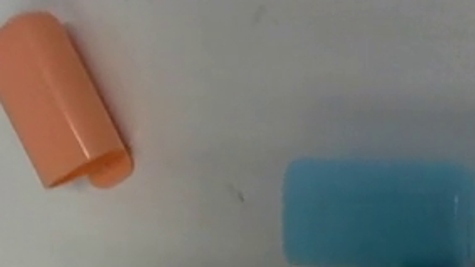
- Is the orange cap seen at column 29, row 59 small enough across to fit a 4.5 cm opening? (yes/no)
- yes
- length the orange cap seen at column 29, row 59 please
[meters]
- 0.046 m
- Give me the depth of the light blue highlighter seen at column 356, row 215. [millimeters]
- 149 mm
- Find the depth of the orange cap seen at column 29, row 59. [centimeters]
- 15.9 cm
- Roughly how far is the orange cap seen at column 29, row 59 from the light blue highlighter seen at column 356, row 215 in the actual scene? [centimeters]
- 8.7 cm
